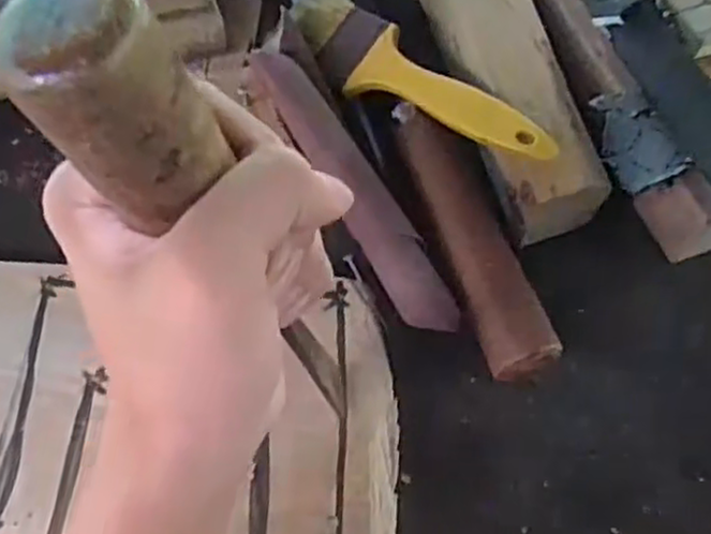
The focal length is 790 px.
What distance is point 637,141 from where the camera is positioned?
0.383 m

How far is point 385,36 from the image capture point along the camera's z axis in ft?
1.357

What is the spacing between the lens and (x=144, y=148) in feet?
0.540

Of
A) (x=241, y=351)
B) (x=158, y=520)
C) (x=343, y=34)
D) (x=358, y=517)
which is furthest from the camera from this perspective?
(x=343, y=34)

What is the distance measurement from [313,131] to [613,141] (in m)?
0.146

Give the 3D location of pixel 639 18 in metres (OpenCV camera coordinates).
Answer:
(0.141, -0.123, 0.395)

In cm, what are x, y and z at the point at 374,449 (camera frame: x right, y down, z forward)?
(0.8, 7.9, 34.1)

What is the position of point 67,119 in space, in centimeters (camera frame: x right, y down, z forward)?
(-5.5, -2.8, 15.2)

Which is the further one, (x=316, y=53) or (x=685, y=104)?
(x=316, y=53)

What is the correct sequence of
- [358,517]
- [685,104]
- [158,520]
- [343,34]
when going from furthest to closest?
[343,34] → [685,104] → [358,517] → [158,520]

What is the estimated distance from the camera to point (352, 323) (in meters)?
0.362

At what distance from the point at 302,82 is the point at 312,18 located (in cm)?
6.4

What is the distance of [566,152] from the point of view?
0.369 m

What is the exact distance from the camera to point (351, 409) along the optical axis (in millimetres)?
345

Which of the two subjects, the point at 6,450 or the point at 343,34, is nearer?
the point at 6,450

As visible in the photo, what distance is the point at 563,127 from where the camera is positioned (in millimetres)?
375

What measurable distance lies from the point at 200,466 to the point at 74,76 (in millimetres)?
108

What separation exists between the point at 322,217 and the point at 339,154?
19.3 centimetres

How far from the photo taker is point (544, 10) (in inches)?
16.63

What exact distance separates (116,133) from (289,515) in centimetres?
21.1

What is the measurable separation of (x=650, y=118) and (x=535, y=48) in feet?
0.214

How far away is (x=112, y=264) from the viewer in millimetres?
196
